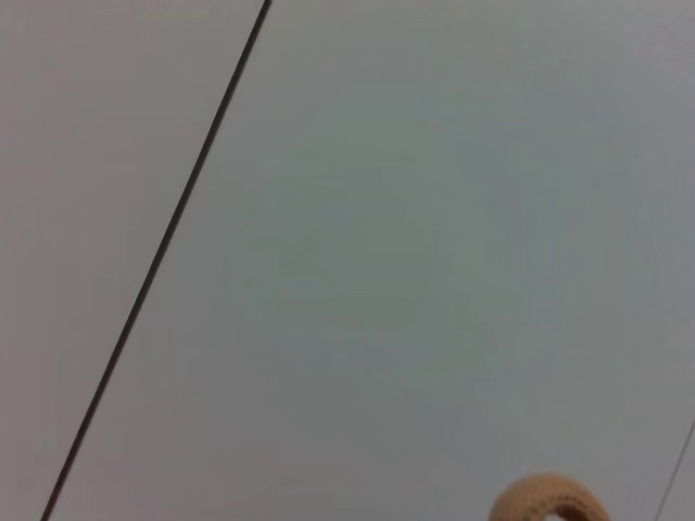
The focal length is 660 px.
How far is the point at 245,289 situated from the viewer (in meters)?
0.322

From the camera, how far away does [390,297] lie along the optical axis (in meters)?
0.345

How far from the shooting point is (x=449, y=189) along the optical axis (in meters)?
0.347

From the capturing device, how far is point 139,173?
0.985 ft

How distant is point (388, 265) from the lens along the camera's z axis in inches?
13.48

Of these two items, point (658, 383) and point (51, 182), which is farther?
point (658, 383)

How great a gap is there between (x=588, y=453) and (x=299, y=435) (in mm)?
179

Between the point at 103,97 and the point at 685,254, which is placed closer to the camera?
the point at 103,97

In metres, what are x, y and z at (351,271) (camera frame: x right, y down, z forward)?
(0.006, 0.004, 0.337)

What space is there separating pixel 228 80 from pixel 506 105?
0.145 m

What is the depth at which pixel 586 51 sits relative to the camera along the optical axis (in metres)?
0.359

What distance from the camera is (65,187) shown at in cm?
29.2

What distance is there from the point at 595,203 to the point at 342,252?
0.494 feet

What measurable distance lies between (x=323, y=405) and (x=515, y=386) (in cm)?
11.3

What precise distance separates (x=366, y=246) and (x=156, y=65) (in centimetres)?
13.1

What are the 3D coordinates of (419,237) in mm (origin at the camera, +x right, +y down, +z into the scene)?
(42, -14, 346)

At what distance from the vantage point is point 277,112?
0.314 m

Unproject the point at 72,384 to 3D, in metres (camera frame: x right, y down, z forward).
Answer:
(-0.122, 0.056, 0.305)

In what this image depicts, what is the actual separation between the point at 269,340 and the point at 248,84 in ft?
0.406

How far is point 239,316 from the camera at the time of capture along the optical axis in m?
0.323
